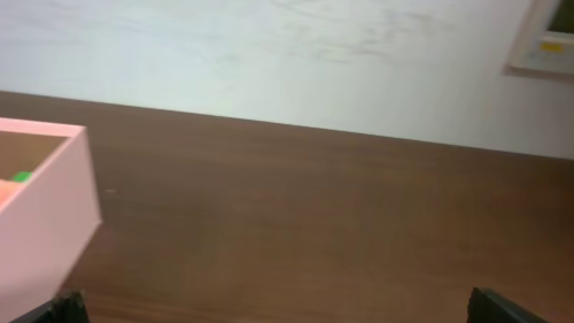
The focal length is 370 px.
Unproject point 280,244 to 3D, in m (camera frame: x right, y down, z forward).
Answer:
(-0.007, 0.083, 0.371)

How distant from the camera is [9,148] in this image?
0.316m

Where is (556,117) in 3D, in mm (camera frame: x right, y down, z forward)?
(444, -72, 637)

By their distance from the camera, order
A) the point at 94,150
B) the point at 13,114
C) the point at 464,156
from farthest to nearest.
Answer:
the point at 464,156 → the point at 13,114 → the point at 94,150

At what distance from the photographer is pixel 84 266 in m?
0.311

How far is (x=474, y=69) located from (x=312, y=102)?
25.5 cm

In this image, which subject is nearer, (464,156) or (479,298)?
(479,298)

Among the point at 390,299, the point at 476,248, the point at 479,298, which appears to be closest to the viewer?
the point at 479,298

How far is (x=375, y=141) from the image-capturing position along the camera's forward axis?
0.625 meters

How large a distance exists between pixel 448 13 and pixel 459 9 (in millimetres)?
16

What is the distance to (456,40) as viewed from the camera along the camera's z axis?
1.895 feet

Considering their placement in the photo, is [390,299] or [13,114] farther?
[13,114]

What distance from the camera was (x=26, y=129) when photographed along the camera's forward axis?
312 millimetres

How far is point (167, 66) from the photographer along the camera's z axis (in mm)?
590

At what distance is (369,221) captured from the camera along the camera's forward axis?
0.428 m

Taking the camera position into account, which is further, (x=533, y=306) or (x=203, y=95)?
(x=203, y=95)

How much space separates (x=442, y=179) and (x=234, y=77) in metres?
0.351

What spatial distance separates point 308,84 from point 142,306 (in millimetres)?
429

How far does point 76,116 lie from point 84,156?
0.284 meters

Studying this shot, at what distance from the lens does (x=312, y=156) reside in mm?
547

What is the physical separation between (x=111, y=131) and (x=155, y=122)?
70mm

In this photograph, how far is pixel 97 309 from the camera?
27.6 cm

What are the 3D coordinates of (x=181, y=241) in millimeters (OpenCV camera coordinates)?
(-102, 78, 354)
